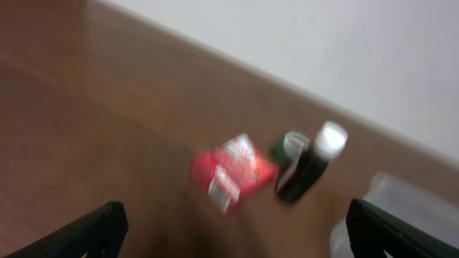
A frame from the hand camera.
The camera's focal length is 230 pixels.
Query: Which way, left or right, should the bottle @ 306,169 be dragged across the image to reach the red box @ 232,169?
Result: left
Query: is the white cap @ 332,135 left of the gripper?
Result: no
